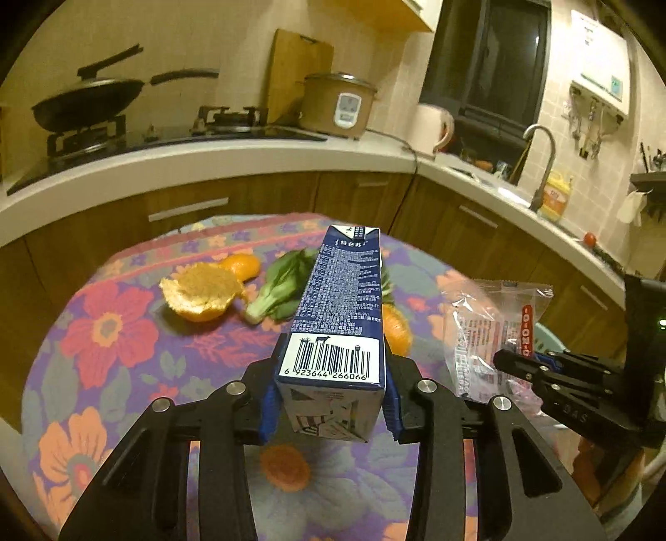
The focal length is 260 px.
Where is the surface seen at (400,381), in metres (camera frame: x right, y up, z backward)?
(0.023, -0.037, -0.082)

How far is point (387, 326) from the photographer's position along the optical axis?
0.711 feet

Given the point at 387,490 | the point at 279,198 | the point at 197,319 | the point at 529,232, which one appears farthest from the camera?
the point at 529,232

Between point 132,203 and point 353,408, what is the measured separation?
393 mm

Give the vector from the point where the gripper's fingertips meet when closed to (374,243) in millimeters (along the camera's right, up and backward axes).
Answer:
(26, 55, -27)

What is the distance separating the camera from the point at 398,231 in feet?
3.094

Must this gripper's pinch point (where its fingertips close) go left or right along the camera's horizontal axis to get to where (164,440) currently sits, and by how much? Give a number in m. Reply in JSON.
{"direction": "left", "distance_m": 0.047}

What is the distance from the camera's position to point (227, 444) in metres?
0.051

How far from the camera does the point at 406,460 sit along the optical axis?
5.99 inches

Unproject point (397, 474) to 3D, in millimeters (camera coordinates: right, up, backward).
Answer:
(47, -145, -142)

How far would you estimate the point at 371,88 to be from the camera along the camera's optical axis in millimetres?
730

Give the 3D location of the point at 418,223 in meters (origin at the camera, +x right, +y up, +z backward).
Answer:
(0.311, 0.193, -0.896)

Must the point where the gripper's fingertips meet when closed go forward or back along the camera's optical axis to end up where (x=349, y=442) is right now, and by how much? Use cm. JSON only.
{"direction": "forward", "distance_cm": 2.9}

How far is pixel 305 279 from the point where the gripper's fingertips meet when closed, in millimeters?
135

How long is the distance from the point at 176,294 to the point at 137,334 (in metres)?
0.059

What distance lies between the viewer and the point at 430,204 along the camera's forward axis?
837mm

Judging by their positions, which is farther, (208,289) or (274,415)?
(208,289)

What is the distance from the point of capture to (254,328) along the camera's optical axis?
230 mm

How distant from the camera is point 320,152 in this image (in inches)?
19.50

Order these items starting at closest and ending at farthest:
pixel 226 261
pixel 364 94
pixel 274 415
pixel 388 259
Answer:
pixel 274 415, pixel 226 261, pixel 388 259, pixel 364 94

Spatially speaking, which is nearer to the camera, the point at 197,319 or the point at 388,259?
the point at 197,319

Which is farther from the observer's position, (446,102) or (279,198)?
(446,102)

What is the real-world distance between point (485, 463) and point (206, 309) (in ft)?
0.729

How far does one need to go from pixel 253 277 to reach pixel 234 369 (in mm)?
121

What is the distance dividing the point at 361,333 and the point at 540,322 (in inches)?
35.38

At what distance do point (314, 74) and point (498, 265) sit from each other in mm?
906

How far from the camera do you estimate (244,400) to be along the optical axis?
70mm
